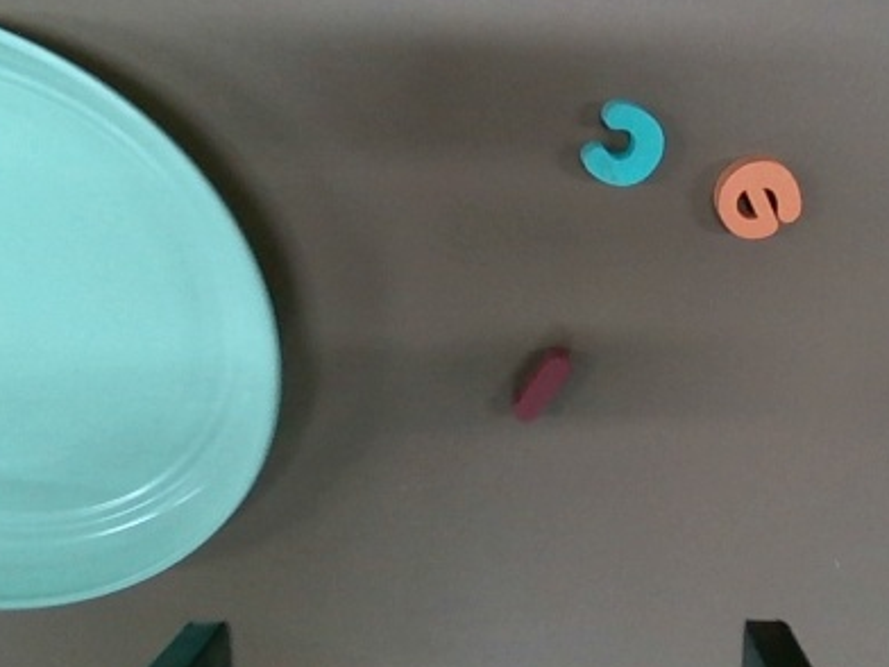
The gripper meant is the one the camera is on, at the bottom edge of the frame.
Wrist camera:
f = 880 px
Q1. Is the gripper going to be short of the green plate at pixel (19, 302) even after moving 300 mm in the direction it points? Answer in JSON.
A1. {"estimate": false}

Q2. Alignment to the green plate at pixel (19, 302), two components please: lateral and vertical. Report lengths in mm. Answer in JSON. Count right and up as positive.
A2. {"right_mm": -155, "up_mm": 54}

